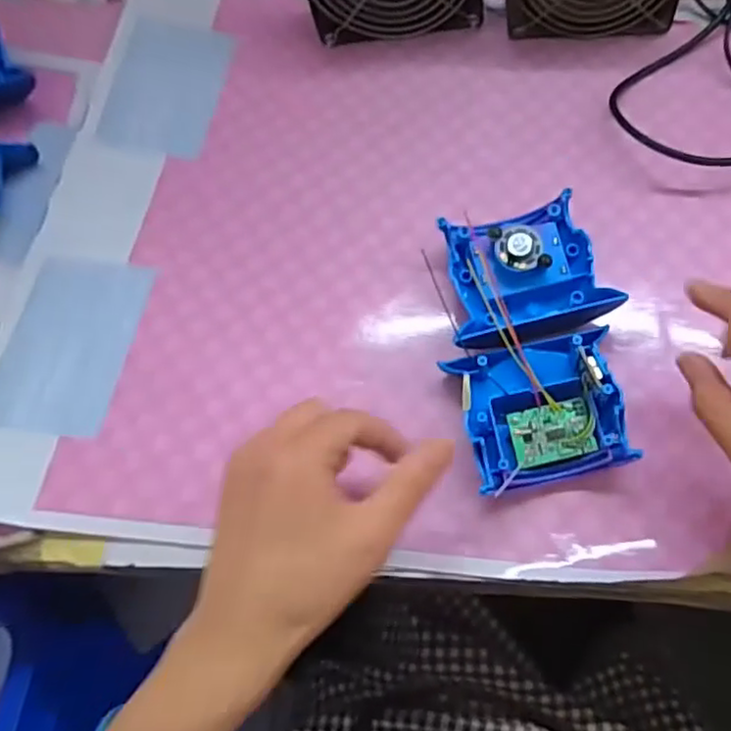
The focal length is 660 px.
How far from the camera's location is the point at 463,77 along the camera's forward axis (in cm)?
45.5

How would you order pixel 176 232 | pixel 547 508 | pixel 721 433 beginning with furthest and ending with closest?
1. pixel 176 232
2. pixel 547 508
3. pixel 721 433

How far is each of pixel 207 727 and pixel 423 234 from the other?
0.281 metres

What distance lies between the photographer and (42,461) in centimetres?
40.6

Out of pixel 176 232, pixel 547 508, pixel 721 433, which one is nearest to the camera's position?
pixel 721 433

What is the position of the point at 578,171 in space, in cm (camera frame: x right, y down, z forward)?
(14.1, -12.8, 40.8)

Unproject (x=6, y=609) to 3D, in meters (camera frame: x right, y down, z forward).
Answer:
(-0.214, 0.149, 0.475)

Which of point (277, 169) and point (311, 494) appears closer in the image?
point (311, 494)

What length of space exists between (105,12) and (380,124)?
0.236m

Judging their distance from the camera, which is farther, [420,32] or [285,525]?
[420,32]

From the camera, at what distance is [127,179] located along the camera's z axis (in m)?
0.467

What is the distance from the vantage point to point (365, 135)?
0.456 metres

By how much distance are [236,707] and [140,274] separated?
265 mm

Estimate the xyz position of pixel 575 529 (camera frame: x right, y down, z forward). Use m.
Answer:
(0.113, 0.087, 0.340)

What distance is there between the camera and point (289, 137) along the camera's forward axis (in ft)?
1.518

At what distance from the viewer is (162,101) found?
1.595ft

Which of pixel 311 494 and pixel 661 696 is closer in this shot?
pixel 311 494

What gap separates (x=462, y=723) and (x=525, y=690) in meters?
0.048

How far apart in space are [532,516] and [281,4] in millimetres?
419

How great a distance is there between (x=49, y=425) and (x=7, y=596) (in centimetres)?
13.2

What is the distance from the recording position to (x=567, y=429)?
1.108ft

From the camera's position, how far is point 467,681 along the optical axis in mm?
450

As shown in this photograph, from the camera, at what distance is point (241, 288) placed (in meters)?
0.434
